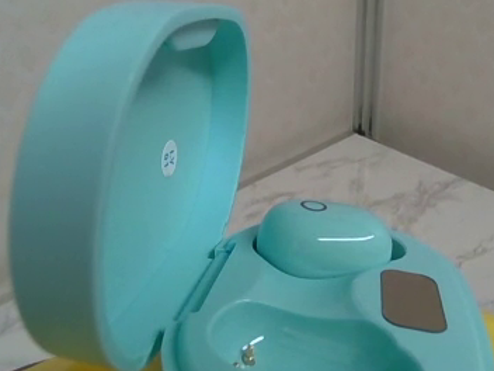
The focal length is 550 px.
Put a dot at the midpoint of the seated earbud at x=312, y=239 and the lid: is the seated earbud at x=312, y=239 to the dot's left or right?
right
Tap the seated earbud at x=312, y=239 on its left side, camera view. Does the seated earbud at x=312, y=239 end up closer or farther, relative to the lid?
farther
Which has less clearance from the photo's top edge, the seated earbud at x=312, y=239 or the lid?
the lid
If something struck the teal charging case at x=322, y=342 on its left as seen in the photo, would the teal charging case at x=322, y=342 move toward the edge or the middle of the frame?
the edge
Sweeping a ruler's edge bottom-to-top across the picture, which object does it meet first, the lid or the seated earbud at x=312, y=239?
the seated earbud
